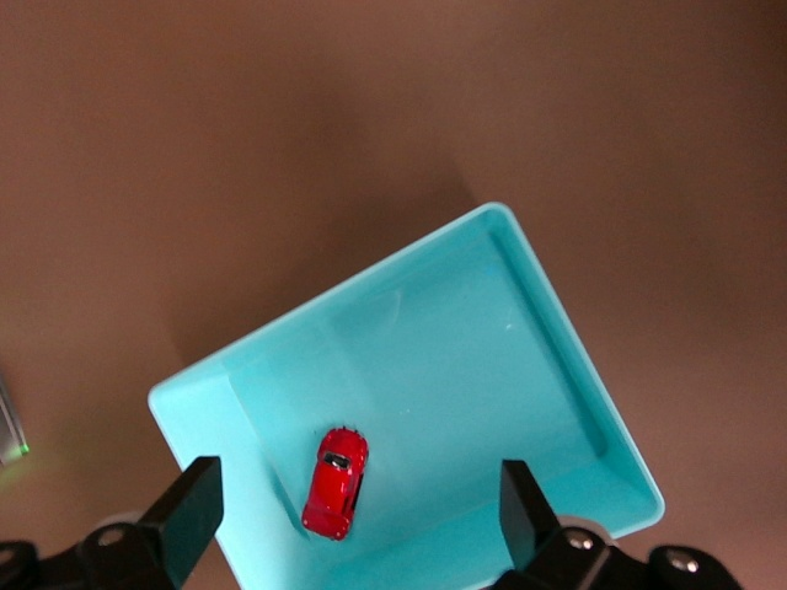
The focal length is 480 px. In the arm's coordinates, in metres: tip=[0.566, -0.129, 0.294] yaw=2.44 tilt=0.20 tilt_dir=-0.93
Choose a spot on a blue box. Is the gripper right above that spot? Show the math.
Blue box: at (446, 353)
Going straight down, the gripper lands at: (441, 340)
Gap right in the picture ≈ 0.005 m
Gap up in the picture ≈ -0.013 m
Picture right, in the arm's axes = (cos(yaw), sin(yaw)) = (cos(2.44), sin(2.44)) = (-0.764, 0.645)
Picture up, in the arm's axes = (-sin(yaw), cos(yaw)) = (-0.645, -0.764)
Move = gap right · picture right + gap up · picture up = 0.005 · (-0.764, 0.645) + (-0.013) · (-0.645, -0.764) = (0.005, 0.013) m
Target = tip + move = (0.566, -0.129) + (0.005, 0.013) = (0.571, -0.116) m
Length of the move = √(0.005² + 0.013²) = 0.014 m
Lined up (within 0.02 m)? 0.014 < 0.02, so yes
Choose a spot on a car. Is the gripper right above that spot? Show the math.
Car: at (328, 510)
Going straight down, the gripper lands at: (441, 340)
Gap right in the picture ≈ -0.099 m
Gap up in the picture ≈ -0.152 m
Picture right, in the arm's axes = (cos(yaw), sin(yaw)) = (cos(2.44), sin(2.44)) = (-0.764, 0.645)
Picture up, in the arm's axes = (-sin(yaw), cos(yaw)) = (-0.645, -0.764)
Move = gap right · picture right + gap up · picture up = -0.099 · (-0.764, 0.645) + (-0.152) · (-0.645, -0.764) = (0.174, 0.052) m
Target = tip + move = (0.566, -0.129) + (0.174, 0.052) = (0.740, -0.077) m
Length of the move = √(0.174² + 0.052²) = 0.182 m
Lined up (within 0.02 m)? 0.182 ≥ 0.02, so no
